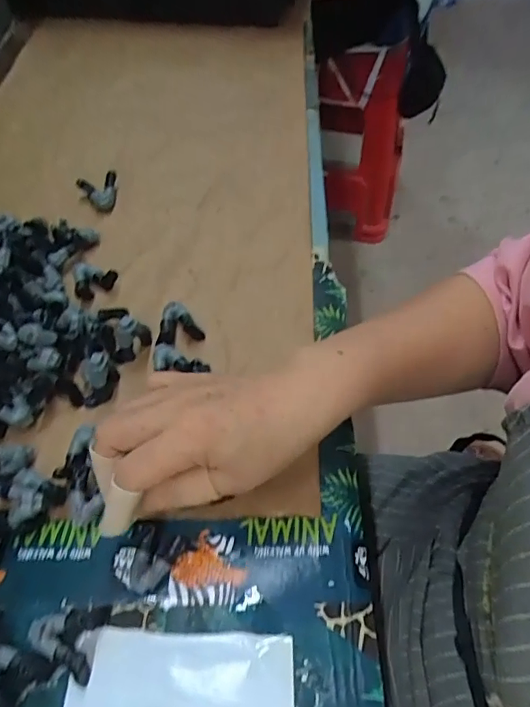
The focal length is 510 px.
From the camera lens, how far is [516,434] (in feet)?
0.853

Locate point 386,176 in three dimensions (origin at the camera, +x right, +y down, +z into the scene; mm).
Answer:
(342, -497, 1436)

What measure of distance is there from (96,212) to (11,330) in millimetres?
167

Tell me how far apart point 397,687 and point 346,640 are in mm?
94

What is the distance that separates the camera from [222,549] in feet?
1.041

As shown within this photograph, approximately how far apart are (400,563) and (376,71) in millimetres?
1088

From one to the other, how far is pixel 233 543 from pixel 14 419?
174 millimetres

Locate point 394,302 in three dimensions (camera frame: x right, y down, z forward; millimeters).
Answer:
(382, -151, 1509)

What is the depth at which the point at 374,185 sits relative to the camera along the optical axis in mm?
1436

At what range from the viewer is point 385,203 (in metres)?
1.532

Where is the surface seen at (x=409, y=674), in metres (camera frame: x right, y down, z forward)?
(0.091, 0.203, 0.323)

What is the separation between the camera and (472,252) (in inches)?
63.06

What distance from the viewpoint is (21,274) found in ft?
1.363

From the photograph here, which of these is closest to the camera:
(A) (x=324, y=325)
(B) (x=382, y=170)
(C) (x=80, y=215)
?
(A) (x=324, y=325)

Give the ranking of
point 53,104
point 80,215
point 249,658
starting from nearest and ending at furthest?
point 249,658 < point 80,215 < point 53,104

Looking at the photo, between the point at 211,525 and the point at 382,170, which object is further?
the point at 382,170

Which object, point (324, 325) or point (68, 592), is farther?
point (324, 325)

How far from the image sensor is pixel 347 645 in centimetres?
28.3

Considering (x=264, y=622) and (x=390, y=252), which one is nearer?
(x=264, y=622)

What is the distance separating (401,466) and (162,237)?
1.016 ft

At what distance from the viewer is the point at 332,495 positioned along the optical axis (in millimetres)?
332

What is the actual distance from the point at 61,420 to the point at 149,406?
0.400 feet

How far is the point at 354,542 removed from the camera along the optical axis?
0.318 m
